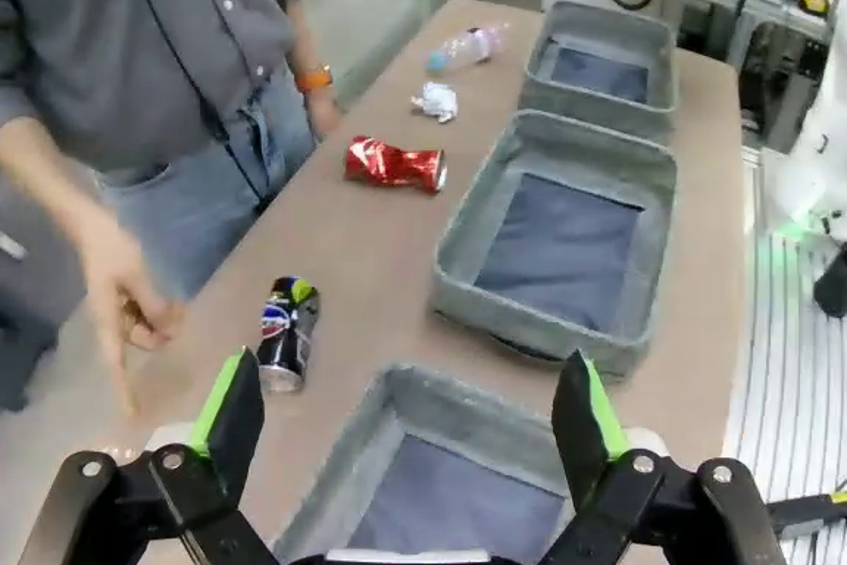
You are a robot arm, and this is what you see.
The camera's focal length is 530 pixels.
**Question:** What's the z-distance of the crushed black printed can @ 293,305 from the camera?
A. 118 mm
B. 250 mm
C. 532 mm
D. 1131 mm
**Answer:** C

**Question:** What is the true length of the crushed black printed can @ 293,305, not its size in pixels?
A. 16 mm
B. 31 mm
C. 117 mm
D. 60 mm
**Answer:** C

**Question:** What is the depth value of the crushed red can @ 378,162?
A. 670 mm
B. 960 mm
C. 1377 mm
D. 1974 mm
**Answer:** A

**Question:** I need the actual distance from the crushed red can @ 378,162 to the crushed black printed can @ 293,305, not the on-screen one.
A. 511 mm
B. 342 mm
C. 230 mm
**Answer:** C

